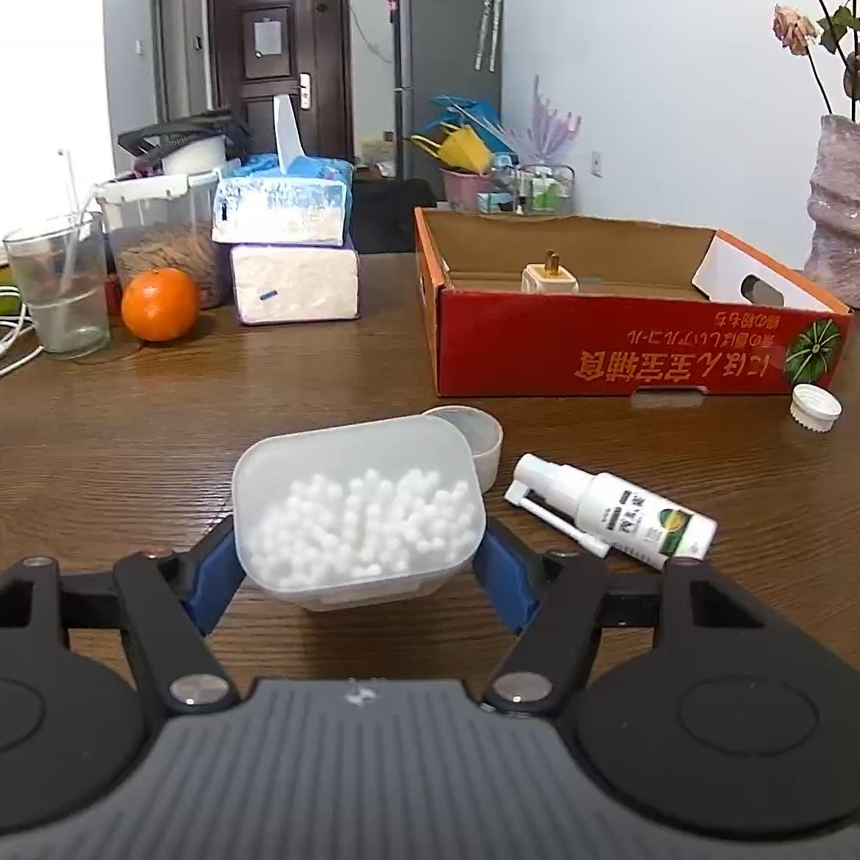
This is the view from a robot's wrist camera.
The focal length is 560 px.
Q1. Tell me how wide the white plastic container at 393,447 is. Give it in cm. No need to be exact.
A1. about 6 cm

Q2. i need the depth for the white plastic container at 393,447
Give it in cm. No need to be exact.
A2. about 13 cm

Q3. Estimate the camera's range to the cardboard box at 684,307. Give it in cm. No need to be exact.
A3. about 29 cm

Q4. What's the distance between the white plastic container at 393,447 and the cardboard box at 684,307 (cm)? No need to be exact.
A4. about 25 cm

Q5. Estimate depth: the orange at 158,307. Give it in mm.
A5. about 394 mm

